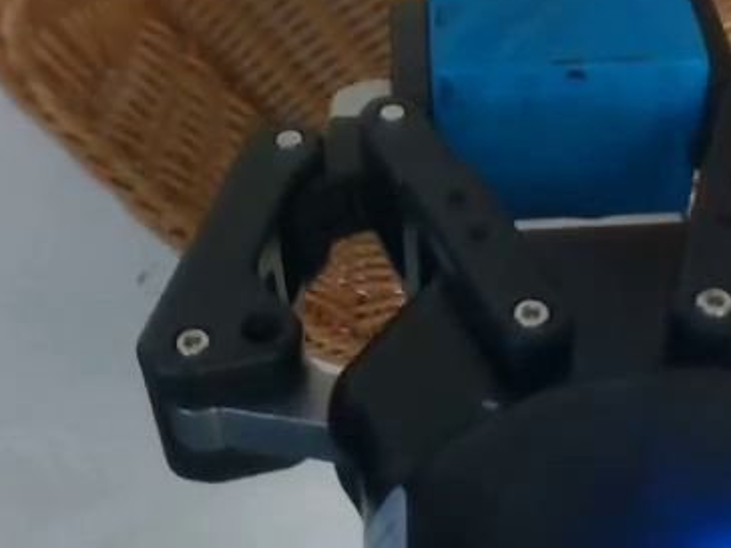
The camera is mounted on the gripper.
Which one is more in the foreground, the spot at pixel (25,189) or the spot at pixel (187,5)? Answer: the spot at pixel (187,5)
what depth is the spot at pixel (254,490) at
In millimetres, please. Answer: 587 mm
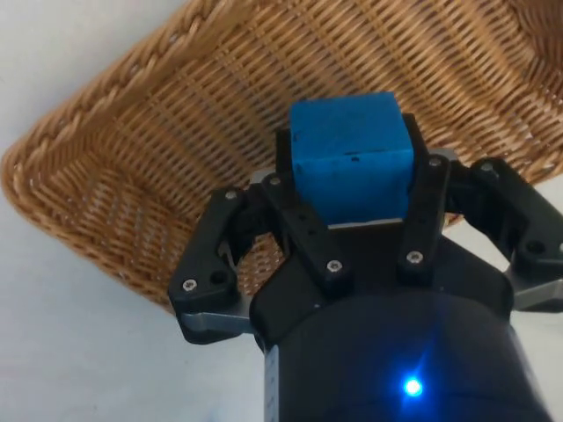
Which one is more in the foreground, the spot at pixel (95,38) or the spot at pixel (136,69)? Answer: the spot at pixel (136,69)
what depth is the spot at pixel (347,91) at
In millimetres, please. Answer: 310 mm
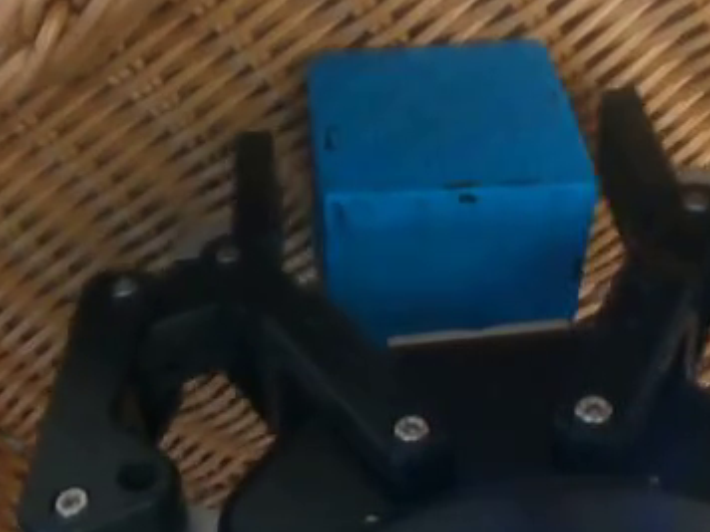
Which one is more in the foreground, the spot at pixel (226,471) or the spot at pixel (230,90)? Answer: the spot at pixel (230,90)
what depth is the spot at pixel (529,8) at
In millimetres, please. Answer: 258 mm
